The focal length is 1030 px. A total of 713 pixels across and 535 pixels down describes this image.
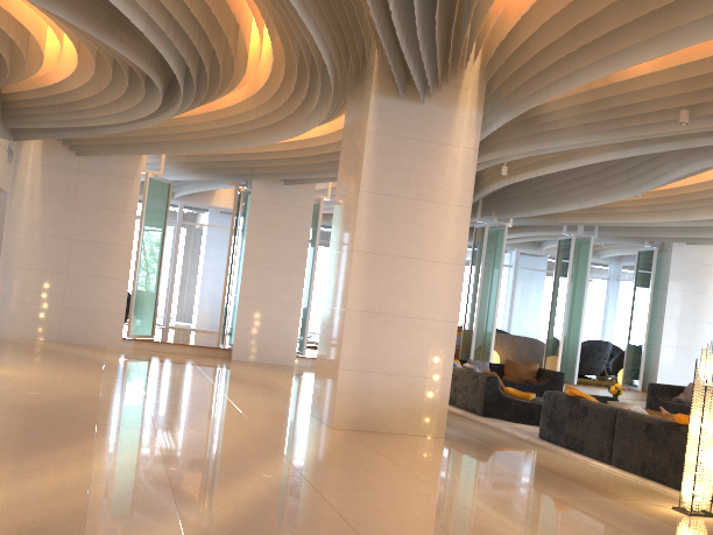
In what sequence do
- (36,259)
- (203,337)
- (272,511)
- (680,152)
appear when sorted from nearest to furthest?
(272,511), (680,152), (36,259), (203,337)

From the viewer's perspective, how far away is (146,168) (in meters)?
21.9

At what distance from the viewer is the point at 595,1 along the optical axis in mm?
8022

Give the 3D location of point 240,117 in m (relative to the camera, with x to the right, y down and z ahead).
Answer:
(-1.68, -2.17, 15.19)

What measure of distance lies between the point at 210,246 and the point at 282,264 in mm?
7731

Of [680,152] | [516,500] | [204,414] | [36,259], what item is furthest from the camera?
[36,259]

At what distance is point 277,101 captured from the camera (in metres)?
13.6

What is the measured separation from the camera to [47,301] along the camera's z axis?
19.6 m

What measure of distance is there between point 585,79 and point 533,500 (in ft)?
12.6

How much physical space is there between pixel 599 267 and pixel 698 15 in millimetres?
23506

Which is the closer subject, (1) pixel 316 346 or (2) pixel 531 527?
(2) pixel 531 527

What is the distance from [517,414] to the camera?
13516mm

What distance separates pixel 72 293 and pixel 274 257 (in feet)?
12.7

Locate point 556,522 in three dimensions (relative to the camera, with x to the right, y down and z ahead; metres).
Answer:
(1.34, 1.72, 6.84)

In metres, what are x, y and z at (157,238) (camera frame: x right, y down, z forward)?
(-3.94, -0.57, 20.75)

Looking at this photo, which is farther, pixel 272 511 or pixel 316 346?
pixel 316 346

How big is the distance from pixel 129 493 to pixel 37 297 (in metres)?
14.1

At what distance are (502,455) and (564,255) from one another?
1295 centimetres

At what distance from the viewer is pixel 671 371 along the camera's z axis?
22.3 m

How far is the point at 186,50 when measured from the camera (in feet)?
35.2

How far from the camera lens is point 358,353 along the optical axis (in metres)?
10.8

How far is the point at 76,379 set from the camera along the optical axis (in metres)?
12.9

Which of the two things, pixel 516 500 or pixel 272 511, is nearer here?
pixel 272 511
